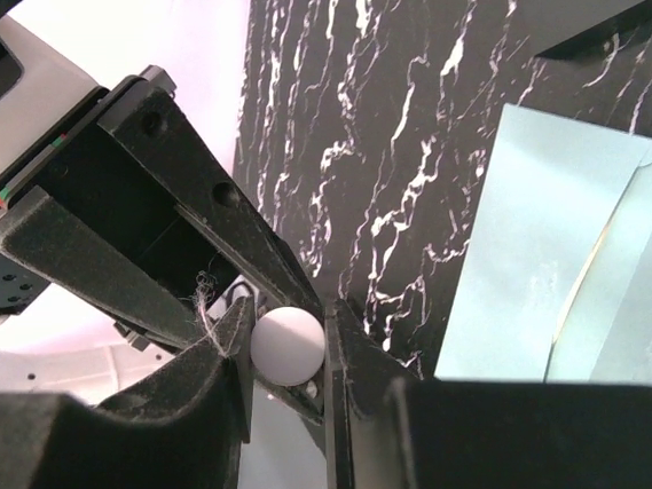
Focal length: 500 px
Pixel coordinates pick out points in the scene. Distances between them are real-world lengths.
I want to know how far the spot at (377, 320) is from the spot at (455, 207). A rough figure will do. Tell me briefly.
About 152 mm apart.
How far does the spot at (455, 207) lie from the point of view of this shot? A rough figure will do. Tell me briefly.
About 373 mm from the camera.
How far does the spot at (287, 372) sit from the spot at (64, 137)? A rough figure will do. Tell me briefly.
Estimated: 103 mm.
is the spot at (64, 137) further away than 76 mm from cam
Yes
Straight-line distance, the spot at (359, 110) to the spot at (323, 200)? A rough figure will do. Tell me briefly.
About 112 mm.
